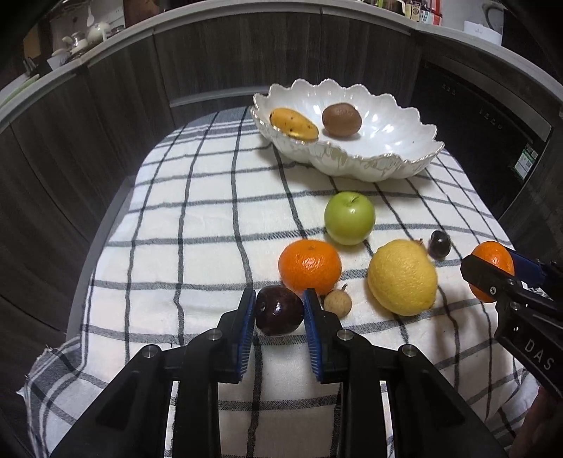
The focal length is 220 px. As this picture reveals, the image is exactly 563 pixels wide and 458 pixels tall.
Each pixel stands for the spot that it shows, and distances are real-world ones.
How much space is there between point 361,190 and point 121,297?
29.7 centimetres

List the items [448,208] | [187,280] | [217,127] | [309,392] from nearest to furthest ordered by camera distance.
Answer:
1. [309,392]
2. [187,280]
3. [448,208]
4. [217,127]

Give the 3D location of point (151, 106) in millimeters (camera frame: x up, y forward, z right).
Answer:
(549, 651, -527)

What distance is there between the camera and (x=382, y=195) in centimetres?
24.7

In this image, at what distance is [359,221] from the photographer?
0.572ft

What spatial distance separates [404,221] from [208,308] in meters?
0.227

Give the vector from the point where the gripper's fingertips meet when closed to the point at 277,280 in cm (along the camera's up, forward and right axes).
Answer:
(0.0, 5.2, -0.1)

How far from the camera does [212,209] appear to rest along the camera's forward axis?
0.230 metres

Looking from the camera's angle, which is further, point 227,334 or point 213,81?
point 213,81

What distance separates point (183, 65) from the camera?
0.541 m

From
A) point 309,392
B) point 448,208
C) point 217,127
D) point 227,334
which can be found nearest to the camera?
point 227,334

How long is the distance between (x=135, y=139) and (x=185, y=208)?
87.7 cm

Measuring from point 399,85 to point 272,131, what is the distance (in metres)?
0.827

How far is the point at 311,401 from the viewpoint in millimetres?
122

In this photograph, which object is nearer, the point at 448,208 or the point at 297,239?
the point at 297,239

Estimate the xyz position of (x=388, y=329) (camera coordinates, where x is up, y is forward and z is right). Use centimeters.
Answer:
(-7.4, 15.2, 9.1)

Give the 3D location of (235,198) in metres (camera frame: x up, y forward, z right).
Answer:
(0.048, 0.241, -0.049)

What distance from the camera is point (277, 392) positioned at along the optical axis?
0.127m

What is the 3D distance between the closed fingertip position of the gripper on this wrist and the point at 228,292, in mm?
61

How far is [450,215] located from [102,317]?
1.428 feet

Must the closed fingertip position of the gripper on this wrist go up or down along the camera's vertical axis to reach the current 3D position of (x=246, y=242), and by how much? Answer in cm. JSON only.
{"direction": "up", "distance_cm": 3.2}

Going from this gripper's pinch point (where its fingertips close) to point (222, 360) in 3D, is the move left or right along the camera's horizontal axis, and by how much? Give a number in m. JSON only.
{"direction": "left", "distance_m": 0.019}

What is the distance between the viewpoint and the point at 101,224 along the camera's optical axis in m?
0.756

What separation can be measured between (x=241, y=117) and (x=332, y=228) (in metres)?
0.326

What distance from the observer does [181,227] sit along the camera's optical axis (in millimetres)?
217

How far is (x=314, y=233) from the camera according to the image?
213mm

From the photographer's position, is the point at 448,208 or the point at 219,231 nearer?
the point at 219,231
